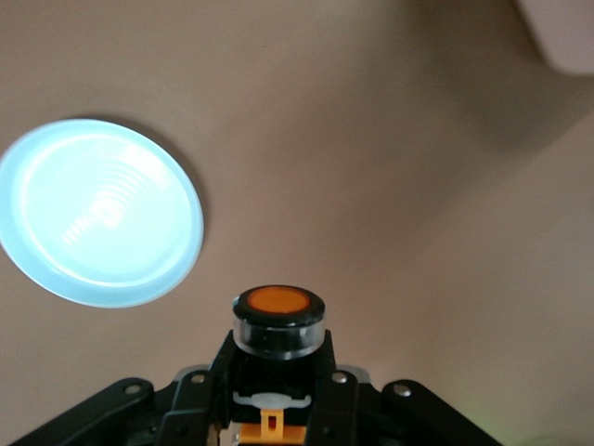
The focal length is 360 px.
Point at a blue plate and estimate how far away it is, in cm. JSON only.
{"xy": [97, 226], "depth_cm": 34.9}
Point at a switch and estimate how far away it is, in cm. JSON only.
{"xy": [277, 321], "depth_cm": 12.8}
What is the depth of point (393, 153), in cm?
37.3
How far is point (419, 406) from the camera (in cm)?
10.2
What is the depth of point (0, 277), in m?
0.359
